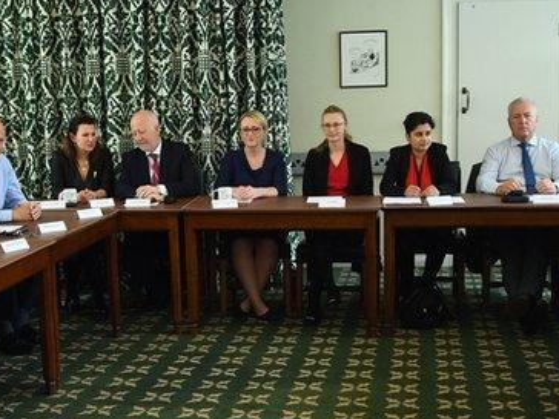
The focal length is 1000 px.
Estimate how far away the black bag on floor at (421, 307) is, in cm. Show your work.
Edge pixels: (424, 279), (424, 329)
Actual span ~ 29.7 cm
Span in pixels = 329 - 279 = 50 px
Depth = focal length * actual span / span in pixels = 1000 * 29.7 / 50 = 594.0 cm
